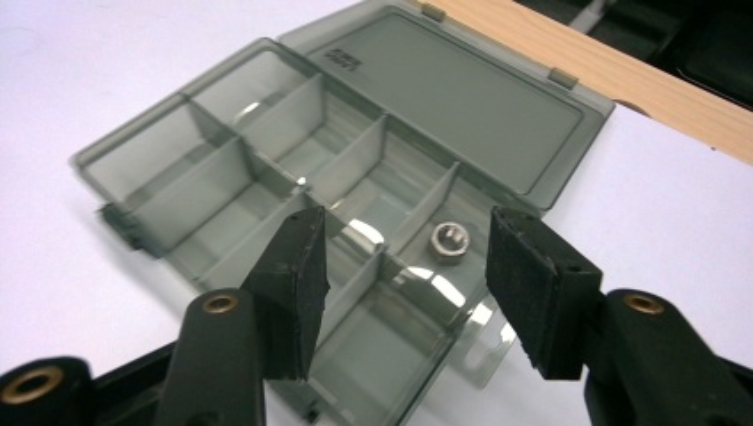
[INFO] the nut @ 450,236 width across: 2.1 cm
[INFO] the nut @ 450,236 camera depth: 21.4 cm
